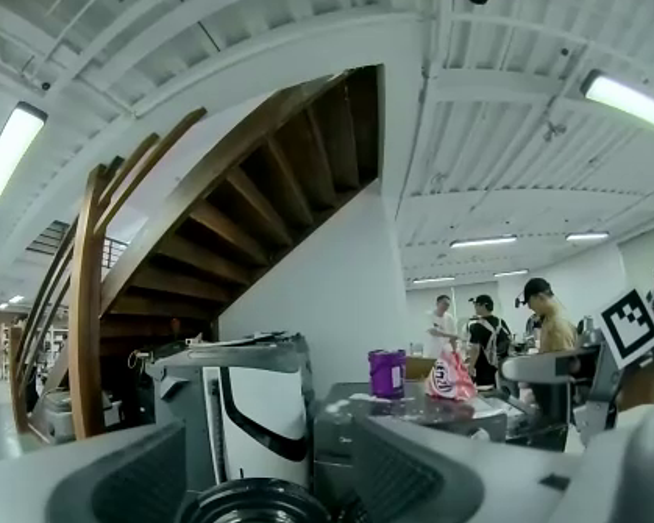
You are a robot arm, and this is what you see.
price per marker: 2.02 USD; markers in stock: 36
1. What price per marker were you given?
The price per marker is 2.02 USD.
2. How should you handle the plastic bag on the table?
Grip it gently by its gathered top and lift slowly so it doesn't tear or spill.
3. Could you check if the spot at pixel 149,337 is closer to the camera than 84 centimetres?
no
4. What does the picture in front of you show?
It shows a white-walled indoor workspace with a wooden staircase, a table holding a tub and a plastic bag, and three people standing in the background.
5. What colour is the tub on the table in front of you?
The tub is purple.
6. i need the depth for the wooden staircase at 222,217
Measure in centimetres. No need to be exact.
139
